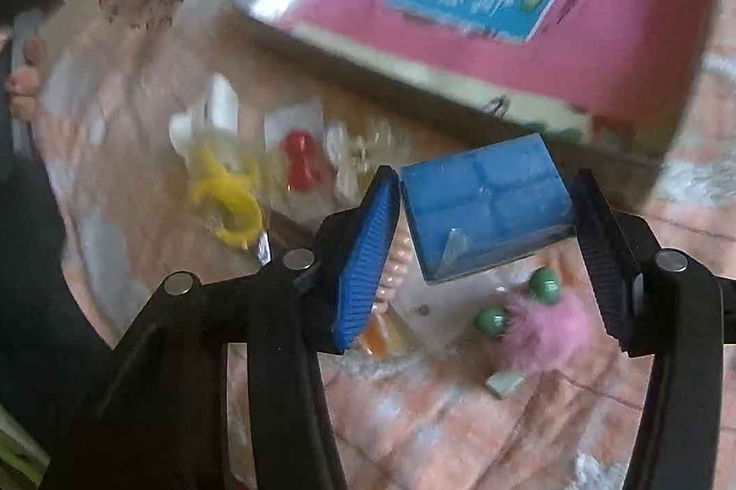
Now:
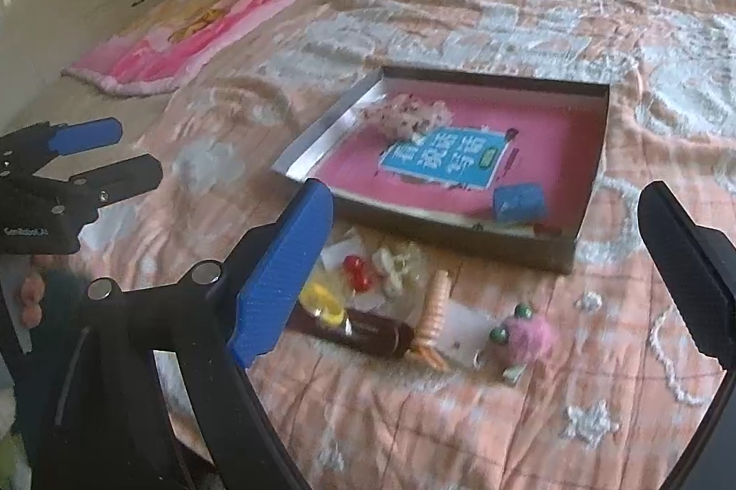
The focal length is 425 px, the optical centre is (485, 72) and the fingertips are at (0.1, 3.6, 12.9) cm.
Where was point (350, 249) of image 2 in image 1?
[301, 119]
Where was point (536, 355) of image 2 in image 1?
[549, 365]
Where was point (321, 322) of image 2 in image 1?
[220, 232]
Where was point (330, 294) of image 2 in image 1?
[252, 189]
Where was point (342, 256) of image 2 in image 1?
[287, 129]
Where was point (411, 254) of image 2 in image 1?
[378, 140]
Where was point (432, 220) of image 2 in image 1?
[430, 90]
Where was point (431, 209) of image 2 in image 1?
[437, 67]
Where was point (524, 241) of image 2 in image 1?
[569, 146]
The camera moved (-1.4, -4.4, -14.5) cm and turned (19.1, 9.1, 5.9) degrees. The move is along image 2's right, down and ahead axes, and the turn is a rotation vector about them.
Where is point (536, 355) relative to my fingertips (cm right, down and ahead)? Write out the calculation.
Same point in image 1: (549, 365)
Lens distortion: significant, but it mostly cancels in the depth
Corrected for the turn = (549, 365) rotated by (-19.1, -9.1, -5.9) degrees = (541, 629)
Shift in y = 629 - 355 = 274 px
Pixels from centre = 629 - 72 = 557 px
Depth = (focal length * move down - pixels from centre * move ahead) / shift = (425 * (-4.4) - 557 * (-14.5)) / 274 = (-1870 - (-8076.5)) / 274 = 6206.5 / 274 = 22.7 cm
Right of the camera: about 3.3 cm
Down from the camera: about 18.1 cm
From the fingertips = (right, down, depth) - fingertips = (3.3, 18.1, 22.7) - (0.1, 3.6, 12.9) = (3.2, 14.5, 9.8) cm
Between the fingers? no
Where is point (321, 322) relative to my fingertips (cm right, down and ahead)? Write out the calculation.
Same point in image 1: (220, 232)
Lens distortion: significant, but it mostly cancels in the depth
Corrected for the turn = (220, 232) rotated by (-19.1, -9.1, -5.9) degrees = (62, 514)
Shift in x = 62 - 321 = -259 px
Pixels from centre = 62 - 485 = -423 px
Depth = (focal length * move right - pixels from centre * move ahead) / shift = (425 * (-1.4) - (-423) * (-14.5)) / (-259) = (-595 - 6133.5) / (-259) = -6728.5 / (-259) = 26.0 cm
Right of the camera: about -12.2 cm
Down from the camera: about 18.7 cm
From the fingertips = (right, down, depth) - fingertips = (-12.2, 18.7, 26.0) - (0.1, 3.6, 12.9) = (-12.3, 15.1, 13.1) cm
Between the fingers? no
